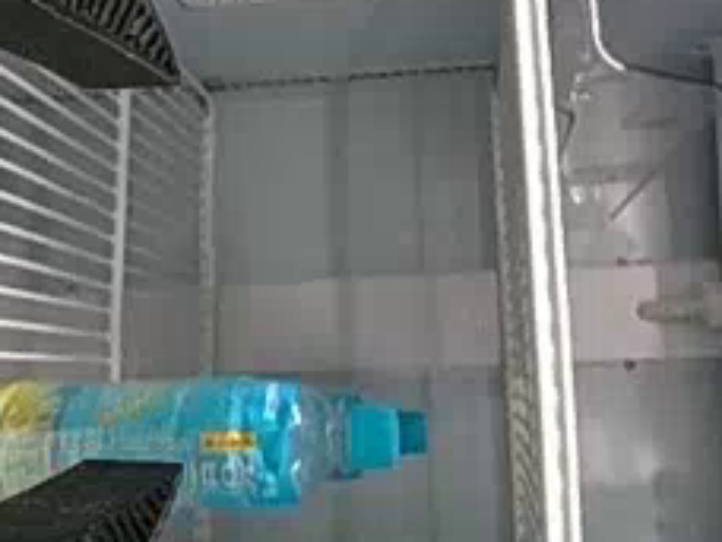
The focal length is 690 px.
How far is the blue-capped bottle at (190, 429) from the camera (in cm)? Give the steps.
Physical size ≈ 5.7 cm
Edges: (190, 381), (190, 505)
Size in the image = 505 - 381 = 124 px
Depth = focal length × physical size / size in the image = 690 × 5.7 / 124 = 31.7 cm
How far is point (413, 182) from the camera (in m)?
0.657
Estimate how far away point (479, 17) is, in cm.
54.9
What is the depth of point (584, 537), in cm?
59.8
